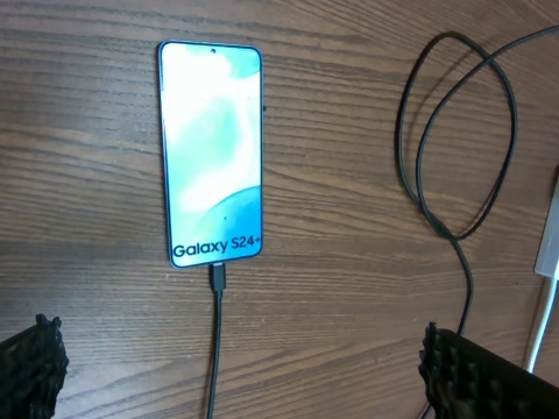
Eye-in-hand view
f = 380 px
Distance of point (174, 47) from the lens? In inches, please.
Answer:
9.6 inches.
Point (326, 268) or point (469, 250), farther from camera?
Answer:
Point (469, 250).
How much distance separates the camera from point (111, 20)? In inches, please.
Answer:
9.0 inches.
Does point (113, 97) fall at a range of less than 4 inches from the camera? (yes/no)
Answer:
No.
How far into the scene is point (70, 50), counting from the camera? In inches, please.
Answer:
8.7 inches.
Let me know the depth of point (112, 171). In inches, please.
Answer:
9.6 inches.
